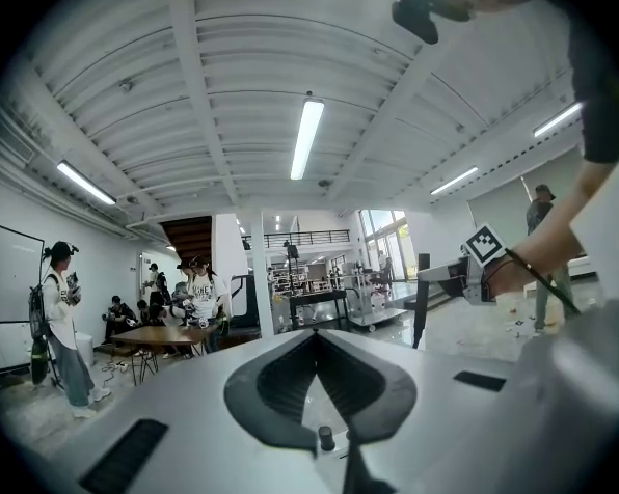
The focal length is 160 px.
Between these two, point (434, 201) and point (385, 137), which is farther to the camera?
point (434, 201)

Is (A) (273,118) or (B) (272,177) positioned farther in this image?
(B) (272,177)

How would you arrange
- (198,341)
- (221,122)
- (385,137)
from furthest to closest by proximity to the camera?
(385,137)
(221,122)
(198,341)

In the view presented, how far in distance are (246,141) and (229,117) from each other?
0.414 metres

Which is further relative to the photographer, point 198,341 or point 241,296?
point 241,296

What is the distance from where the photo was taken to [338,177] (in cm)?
264.7

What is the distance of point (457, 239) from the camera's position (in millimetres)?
3649

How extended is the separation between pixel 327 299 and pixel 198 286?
1978mm

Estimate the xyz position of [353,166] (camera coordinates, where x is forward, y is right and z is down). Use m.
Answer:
(2.246, 0.679, -1.260)

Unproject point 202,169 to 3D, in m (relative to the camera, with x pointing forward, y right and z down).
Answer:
(2.041, -1.665, -1.211)

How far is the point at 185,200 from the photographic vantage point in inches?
105.53

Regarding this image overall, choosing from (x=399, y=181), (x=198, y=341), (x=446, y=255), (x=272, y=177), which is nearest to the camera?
(x=198, y=341)

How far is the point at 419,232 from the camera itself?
4921mm

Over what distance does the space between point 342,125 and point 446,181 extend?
3.142 m

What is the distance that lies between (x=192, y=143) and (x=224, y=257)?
233.9cm

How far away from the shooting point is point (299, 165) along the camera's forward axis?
1.916 m

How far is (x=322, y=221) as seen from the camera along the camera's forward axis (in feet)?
17.959

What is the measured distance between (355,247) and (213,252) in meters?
4.364

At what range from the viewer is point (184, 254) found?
353.5 cm

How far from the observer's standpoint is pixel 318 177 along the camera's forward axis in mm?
2668

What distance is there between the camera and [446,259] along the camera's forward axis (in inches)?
159.46

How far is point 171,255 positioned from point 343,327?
5470mm

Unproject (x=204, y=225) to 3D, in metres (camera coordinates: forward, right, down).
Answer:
(3.308, -2.481, -0.517)
